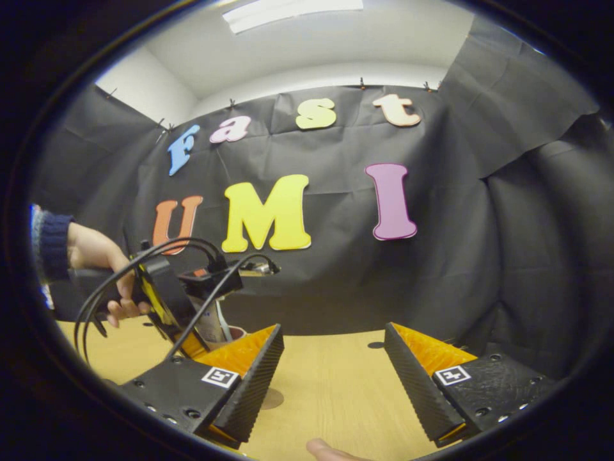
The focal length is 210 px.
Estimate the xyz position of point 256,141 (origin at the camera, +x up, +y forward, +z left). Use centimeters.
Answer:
(50.6, 93.1, 26.8)

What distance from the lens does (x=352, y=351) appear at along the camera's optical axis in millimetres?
488

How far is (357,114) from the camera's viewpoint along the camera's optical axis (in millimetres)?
849

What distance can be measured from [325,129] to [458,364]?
102.9 cm

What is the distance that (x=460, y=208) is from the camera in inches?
21.59

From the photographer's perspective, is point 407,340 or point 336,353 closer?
point 407,340

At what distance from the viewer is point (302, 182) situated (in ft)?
2.613

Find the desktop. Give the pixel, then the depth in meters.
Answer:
(332,384), 0.320 meters

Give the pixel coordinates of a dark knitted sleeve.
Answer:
[54,246]

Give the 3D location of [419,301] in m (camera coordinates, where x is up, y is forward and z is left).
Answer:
(-0.274, 0.579, -0.373)

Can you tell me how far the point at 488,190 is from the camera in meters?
0.481

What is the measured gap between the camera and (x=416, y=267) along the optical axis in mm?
597

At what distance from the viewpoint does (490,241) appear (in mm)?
466

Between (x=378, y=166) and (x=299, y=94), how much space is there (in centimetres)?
81.5

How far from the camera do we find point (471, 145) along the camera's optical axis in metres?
0.517

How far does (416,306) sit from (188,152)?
1.458 metres

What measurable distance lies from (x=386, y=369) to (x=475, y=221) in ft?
1.911

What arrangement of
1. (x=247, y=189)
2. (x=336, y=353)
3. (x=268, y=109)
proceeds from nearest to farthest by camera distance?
(x=336, y=353) → (x=247, y=189) → (x=268, y=109)

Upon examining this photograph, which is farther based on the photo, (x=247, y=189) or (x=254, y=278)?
(x=247, y=189)
